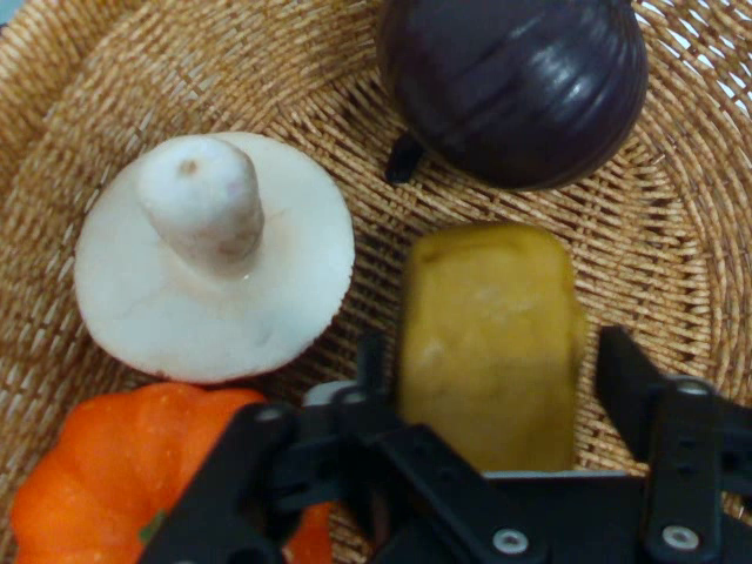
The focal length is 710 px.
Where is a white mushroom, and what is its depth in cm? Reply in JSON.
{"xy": [213, 260], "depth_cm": 18.0}
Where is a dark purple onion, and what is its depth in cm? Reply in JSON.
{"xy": [517, 82], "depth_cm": 17.8}
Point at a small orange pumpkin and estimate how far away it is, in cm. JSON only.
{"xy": [107, 471], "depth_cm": 17.6}
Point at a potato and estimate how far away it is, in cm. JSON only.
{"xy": [488, 335], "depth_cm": 18.2}
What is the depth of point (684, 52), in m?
0.241
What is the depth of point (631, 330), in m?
0.240
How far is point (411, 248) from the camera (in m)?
0.199
